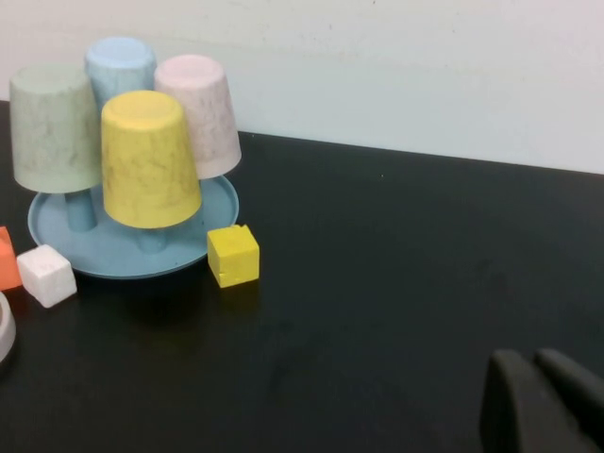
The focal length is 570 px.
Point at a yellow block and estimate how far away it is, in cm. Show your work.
Position in the image: (233, 250)
Endpoints: (228, 228), (239, 283)
Size in pixels = √((239 − 228)² + (283 − 228)²) = 56 px
Actual size ≈ 4.5 cm
Distance from the camera = focal length × actual size ÷ size in pixels = 570 × 4.5 ÷ 56 = 45.8 cm
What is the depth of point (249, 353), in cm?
39.4
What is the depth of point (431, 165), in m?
0.605
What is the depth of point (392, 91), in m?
0.603
